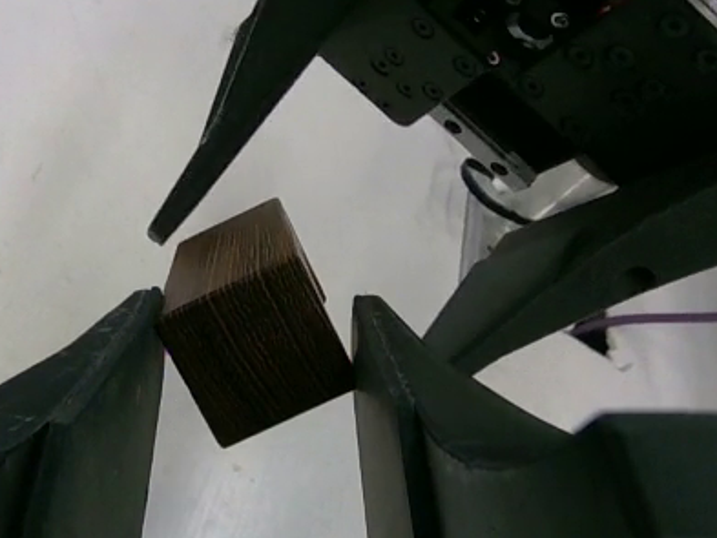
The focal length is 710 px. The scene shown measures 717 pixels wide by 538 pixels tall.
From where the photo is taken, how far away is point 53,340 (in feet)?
1.172

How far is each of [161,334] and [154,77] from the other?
376 millimetres

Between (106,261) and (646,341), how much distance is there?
1.321 feet

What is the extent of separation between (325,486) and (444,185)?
0.847 ft

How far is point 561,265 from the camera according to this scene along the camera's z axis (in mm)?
188

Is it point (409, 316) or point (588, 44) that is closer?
point (588, 44)

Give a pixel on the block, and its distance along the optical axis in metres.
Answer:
[252, 321], 0.146 metres

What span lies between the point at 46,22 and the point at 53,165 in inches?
4.65

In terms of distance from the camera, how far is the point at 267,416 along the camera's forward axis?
0.502 feet

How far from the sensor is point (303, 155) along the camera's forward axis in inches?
19.73

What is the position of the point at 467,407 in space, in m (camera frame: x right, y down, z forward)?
(0.013, 0.017, 0.090)

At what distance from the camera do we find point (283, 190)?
0.478 metres

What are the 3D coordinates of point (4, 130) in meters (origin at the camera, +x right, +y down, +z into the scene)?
(-0.211, -0.082, 0.401)

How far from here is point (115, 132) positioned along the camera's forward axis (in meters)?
0.437

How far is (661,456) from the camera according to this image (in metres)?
0.035

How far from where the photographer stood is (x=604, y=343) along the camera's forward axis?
541 mm

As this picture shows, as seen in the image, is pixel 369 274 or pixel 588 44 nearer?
pixel 588 44

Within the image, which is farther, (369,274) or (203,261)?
(369,274)
